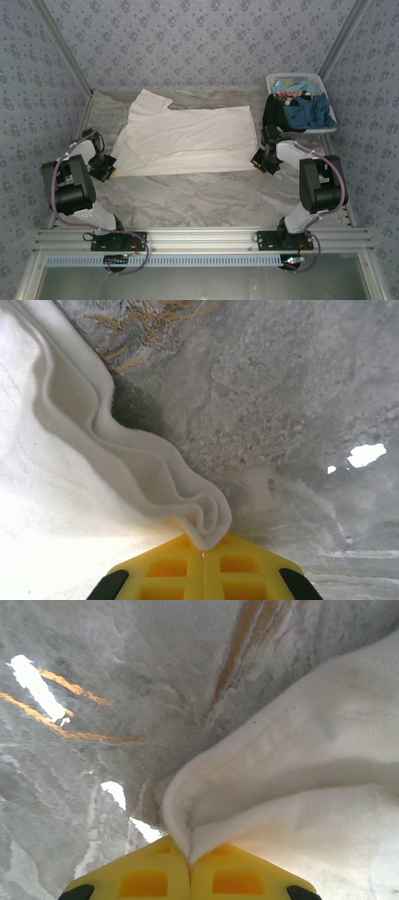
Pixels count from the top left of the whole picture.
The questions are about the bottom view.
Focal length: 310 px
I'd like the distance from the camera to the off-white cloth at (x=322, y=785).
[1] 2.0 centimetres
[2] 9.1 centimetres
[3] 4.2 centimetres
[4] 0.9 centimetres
[2]

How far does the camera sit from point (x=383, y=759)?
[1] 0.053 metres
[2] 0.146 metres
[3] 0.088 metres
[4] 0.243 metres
[3]

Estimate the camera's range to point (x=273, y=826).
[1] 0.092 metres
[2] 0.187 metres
[1]

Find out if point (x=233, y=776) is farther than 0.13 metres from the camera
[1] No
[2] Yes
[1]

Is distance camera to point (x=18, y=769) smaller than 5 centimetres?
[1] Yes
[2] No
[2]

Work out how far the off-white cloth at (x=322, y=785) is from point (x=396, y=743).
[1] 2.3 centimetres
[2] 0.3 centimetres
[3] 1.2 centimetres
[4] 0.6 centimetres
[1]

